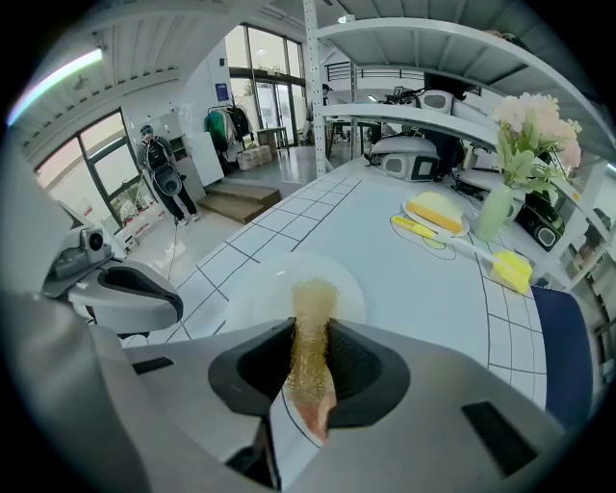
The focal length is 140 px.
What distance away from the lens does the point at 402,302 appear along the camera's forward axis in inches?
5.85

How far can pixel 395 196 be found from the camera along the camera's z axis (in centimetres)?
33.2

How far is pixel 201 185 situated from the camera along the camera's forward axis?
7.728ft

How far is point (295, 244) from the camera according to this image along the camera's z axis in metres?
0.23

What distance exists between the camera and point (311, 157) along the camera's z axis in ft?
9.62

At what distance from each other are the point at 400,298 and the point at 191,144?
336.2 cm

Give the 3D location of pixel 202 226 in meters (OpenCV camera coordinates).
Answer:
(-1.620, -0.332, 1.859)

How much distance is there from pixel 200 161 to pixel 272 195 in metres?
1.79

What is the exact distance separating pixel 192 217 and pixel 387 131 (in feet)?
16.69

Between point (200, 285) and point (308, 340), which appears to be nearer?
point (308, 340)

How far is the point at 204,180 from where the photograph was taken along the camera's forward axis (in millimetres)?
2308

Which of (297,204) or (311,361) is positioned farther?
(297,204)

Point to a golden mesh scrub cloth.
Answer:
(312, 313)

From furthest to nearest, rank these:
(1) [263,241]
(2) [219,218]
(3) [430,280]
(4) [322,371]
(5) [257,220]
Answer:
(2) [219,218]
(5) [257,220]
(1) [263,241]
(3) [430,280]
(4) [322,371]

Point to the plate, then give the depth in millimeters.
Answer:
(255,299), 165 millimeters

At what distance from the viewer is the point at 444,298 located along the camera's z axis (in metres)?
0.14

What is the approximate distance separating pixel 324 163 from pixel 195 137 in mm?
2831

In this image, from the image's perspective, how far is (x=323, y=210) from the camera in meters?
0.30

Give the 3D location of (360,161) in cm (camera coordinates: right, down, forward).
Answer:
(37.5, -67.5, 98.9)
